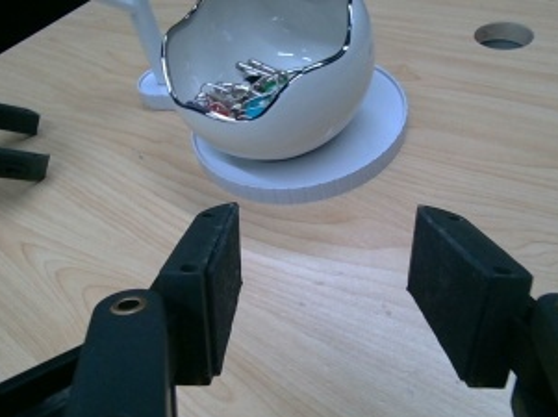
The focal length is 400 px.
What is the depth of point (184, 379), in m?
0.08
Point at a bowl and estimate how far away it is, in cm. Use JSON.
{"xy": [269, 60], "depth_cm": 30.6}
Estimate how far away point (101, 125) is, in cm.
37.0
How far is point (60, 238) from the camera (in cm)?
28.8
